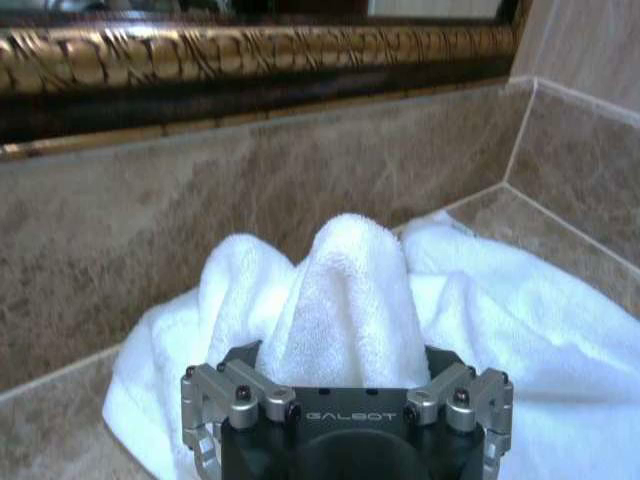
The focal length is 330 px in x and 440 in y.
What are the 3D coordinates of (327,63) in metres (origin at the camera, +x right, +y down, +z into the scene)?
(0.003, -0.103, 0.250)

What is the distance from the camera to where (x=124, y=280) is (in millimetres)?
237

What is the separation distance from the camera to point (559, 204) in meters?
0.449

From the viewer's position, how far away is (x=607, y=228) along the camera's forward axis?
409mm

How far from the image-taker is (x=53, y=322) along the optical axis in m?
0.222

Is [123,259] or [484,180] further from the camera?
[484,180]

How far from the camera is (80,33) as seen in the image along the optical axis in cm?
16.7

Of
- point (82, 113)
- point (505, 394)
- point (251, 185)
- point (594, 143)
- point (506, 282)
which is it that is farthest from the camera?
point (594, 143)

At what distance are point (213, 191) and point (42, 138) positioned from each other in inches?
3.96

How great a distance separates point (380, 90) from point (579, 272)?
299 mm

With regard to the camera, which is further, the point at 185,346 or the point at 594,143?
the point at 594,143

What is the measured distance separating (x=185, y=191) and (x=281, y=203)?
0.081 m

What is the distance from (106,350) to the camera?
0.820 ft

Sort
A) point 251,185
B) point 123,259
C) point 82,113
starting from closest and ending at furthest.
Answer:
point 82,113, point 123,259, point 251,185

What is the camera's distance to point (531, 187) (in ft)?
1.555

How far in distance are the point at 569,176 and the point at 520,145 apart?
0.236 ft

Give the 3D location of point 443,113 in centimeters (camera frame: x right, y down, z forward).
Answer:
(13.3, -10.7, 36.0)

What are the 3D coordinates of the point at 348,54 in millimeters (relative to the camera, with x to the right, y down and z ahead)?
(20, -111, 256)

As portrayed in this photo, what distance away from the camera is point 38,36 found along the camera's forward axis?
0.521ft

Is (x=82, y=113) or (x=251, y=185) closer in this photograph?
(x=82, y=113)

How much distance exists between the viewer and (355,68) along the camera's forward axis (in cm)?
26.6

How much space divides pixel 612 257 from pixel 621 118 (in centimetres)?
12.7

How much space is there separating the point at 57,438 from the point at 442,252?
1.102 feet
